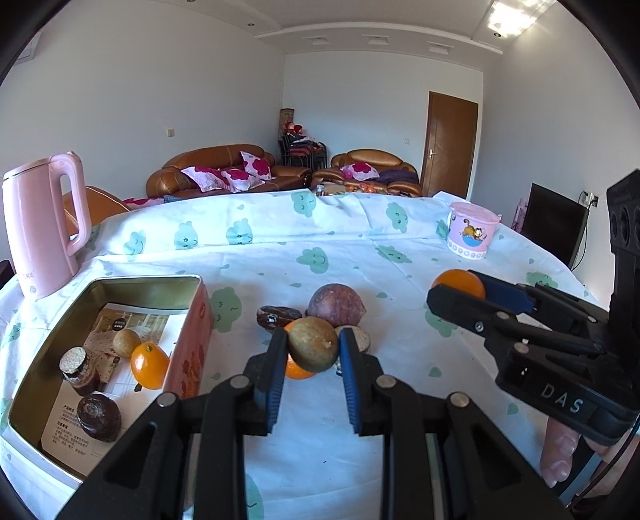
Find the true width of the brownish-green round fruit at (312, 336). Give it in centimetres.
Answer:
About 2.2 centimetres
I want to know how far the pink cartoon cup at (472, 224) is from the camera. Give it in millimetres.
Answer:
About 352 millimetres
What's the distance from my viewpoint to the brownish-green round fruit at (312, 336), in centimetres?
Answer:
About 10.9 centimetres
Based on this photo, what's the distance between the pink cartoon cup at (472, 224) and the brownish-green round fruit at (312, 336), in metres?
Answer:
About 0.384 metres
